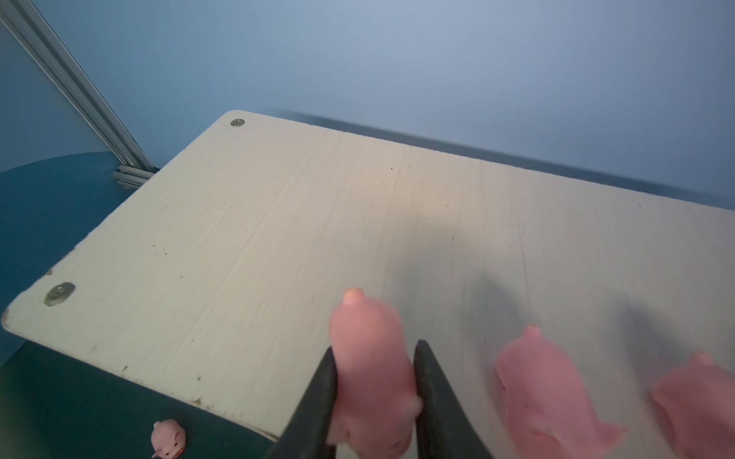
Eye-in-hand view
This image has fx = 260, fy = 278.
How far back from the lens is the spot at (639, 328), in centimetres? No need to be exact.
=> Roughly 14 centimetres
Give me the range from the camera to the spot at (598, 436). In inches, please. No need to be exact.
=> Roughly 3 inches
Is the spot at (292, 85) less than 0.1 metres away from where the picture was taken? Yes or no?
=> No
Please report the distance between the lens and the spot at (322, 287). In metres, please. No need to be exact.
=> Roughly 0.14 metres
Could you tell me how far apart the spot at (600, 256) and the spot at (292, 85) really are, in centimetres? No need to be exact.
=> Roughly 36 centimetres
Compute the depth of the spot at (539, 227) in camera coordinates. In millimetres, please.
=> Roughly 176 millimetres
